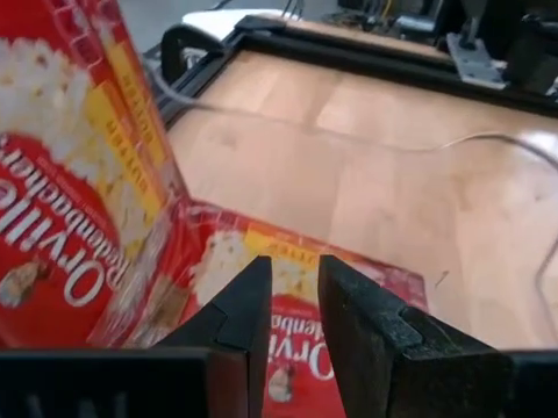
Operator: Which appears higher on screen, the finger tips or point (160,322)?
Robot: the finger tips
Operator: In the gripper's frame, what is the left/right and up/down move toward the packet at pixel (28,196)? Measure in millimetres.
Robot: left by 83 mm and up by 20 mm
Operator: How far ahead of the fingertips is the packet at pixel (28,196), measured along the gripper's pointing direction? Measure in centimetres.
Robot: 1.4 cm
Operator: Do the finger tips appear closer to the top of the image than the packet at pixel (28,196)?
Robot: no
